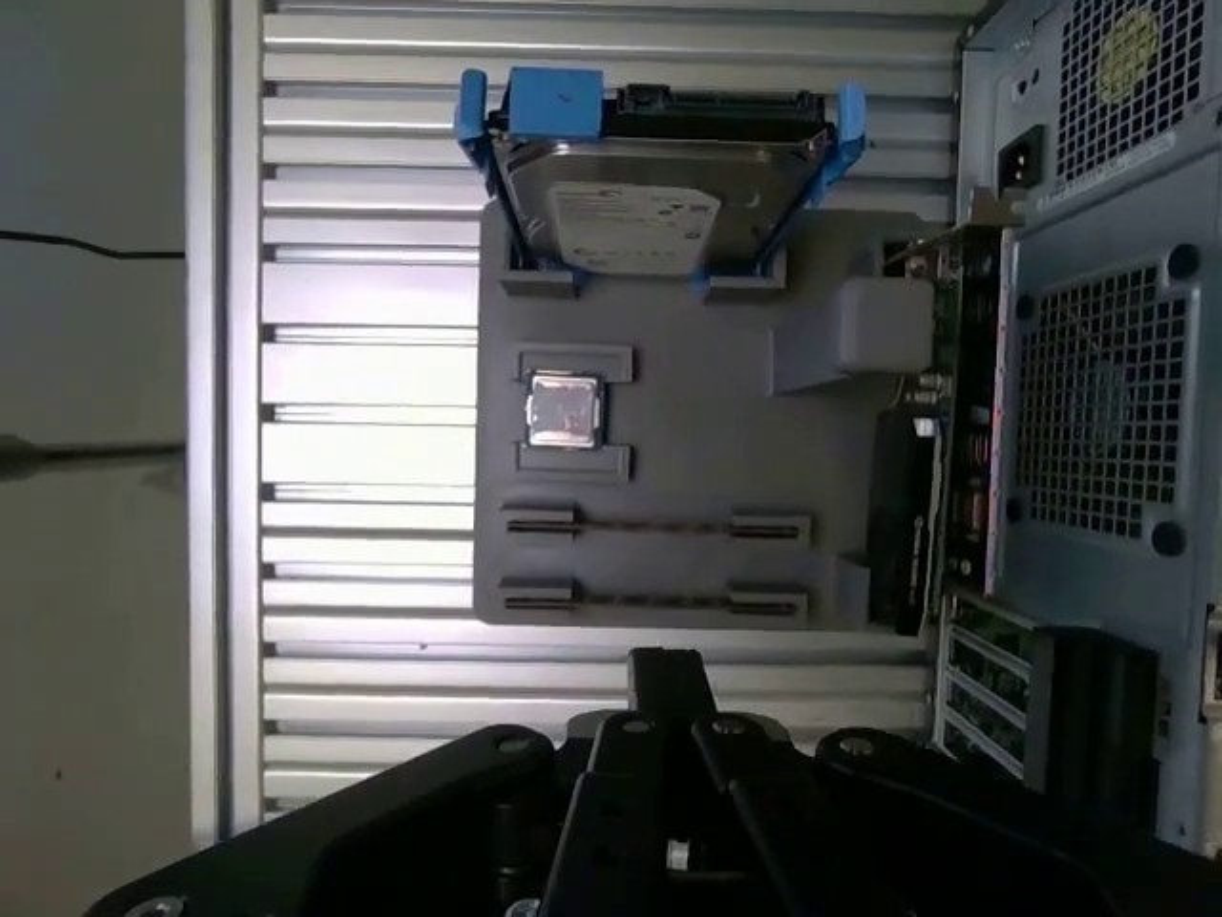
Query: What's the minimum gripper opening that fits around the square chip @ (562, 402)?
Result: 3.5 cm
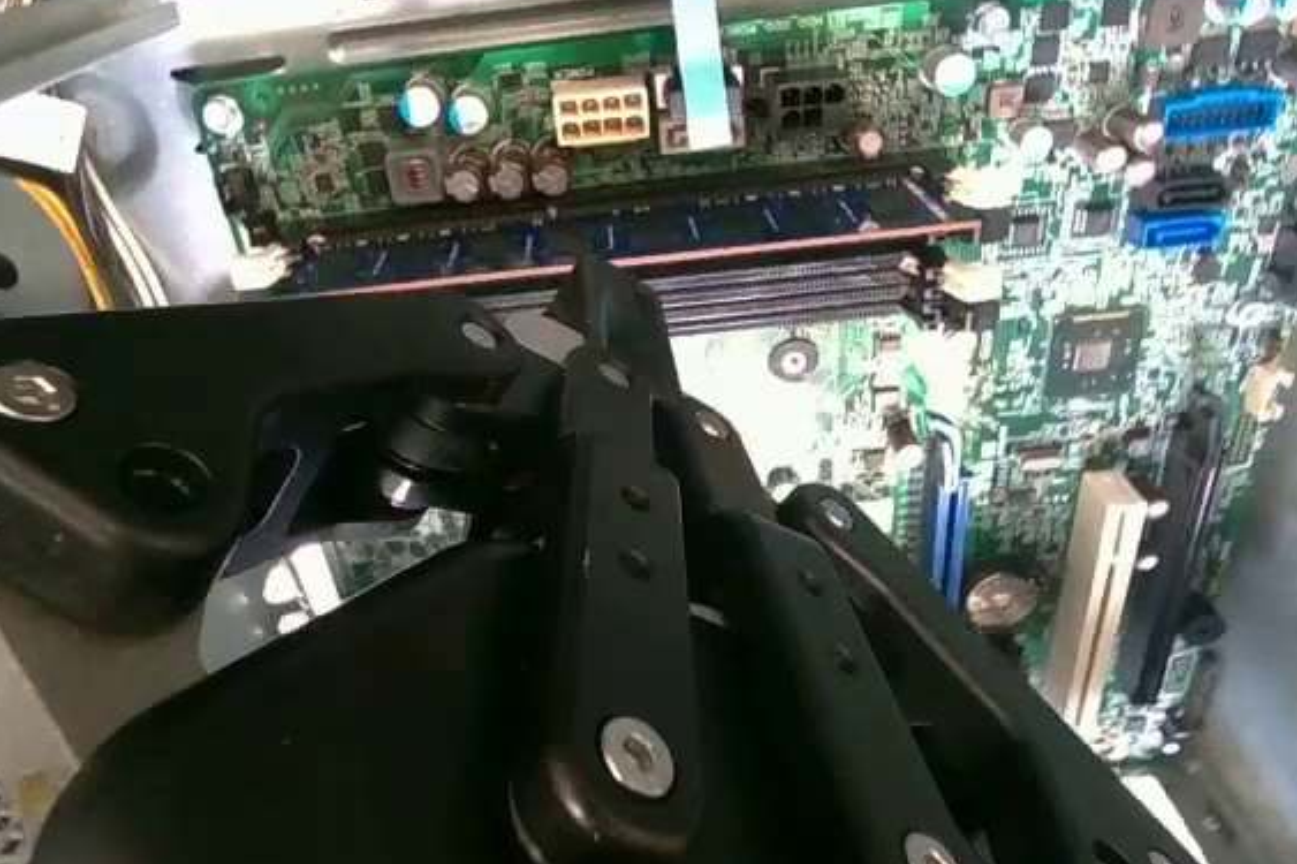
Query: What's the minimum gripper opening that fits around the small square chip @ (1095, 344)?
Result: 2.1 cm
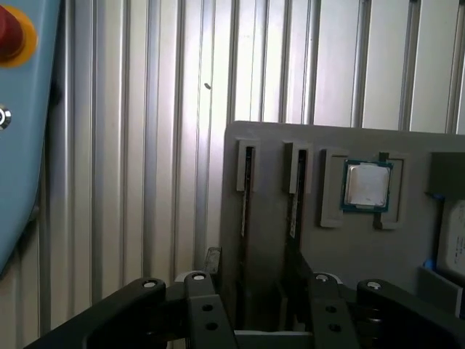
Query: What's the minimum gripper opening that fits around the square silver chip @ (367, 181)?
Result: 3.2 cm
